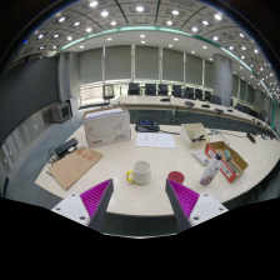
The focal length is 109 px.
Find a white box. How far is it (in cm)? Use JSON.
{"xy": [107, 125], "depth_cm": 68.0}
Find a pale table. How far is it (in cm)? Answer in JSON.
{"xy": [131, 153], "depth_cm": 68.7}
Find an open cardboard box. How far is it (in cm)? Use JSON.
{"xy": [226, 155], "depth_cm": 59.1}
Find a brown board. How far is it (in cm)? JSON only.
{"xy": [75, 165], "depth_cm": 55.5}
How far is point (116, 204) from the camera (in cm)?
38.6
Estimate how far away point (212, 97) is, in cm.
302.7
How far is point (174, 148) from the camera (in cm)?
73.5
